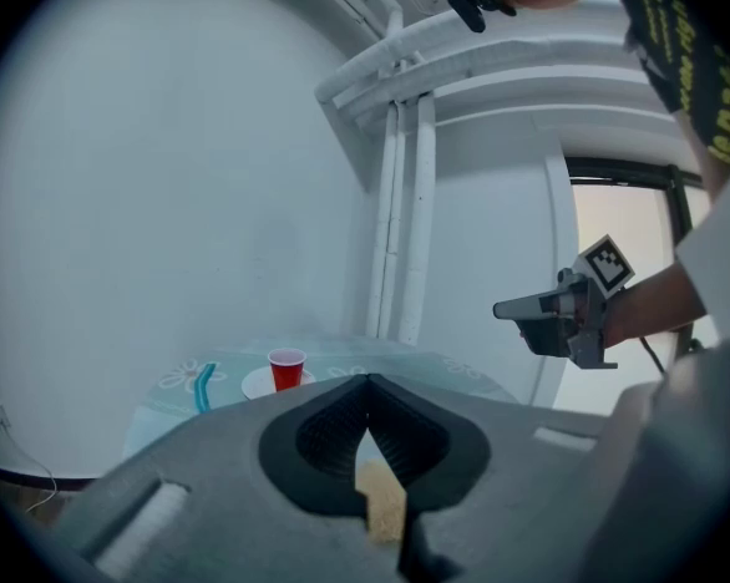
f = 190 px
Order the spot at pixel 349,193 and the spot at pixel 251,204 by distance to the camera: which is closest?
The spot at pixel 251,204.
What is the distance between the camera and the red cup @ 287,370?
32.2 cm.
What's the length of the vector from the spot at pixel 349,193 to the red cup @ 287,370?
109.0 cm.
Depth to the spot at pixel 300,329, please.
93.1 cm.
Please report the distance between the lens and the spot at pixel 310,117.
78.6 cm.
Where along the depth axis is the spot at pixel 330,278, counting from the camera?
105.7 cm.
The spot at pixel 421,168 or the spot at pixel 305,375: which one is farther away from the camera?
The spot at pixel 421,168.
